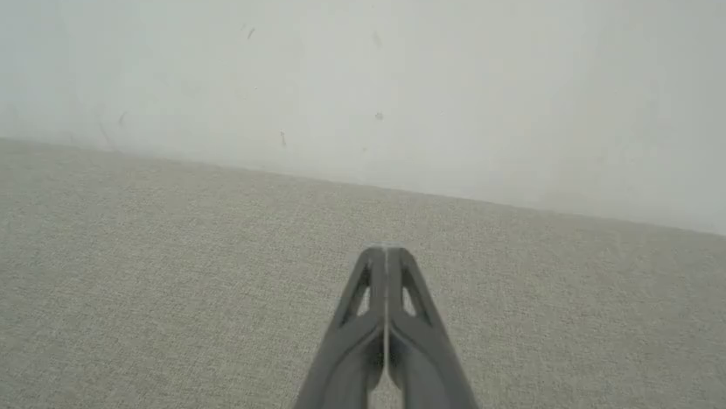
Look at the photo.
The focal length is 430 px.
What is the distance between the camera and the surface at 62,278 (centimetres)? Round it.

Roughly 31 centimetres from the viewpoint.

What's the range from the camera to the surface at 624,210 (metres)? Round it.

That's 0.51 metres.

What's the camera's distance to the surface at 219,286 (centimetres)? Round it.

It's roughly 30 centimetres from the lens.

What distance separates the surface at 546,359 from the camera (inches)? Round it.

Looks like 10 inches.

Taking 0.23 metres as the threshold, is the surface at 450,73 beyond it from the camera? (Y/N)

Y

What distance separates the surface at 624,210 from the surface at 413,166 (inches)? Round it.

Close to 10 inches.

